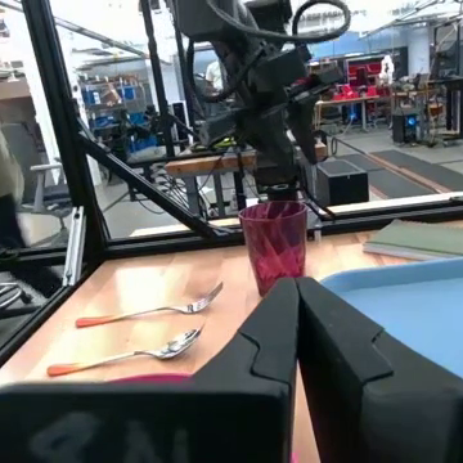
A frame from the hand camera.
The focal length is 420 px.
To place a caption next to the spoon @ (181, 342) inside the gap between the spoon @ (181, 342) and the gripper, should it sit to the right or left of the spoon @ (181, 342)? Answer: right
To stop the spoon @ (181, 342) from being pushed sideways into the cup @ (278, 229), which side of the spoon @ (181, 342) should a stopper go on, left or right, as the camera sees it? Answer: right
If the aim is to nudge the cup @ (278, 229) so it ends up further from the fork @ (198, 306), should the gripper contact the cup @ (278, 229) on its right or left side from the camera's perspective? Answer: left
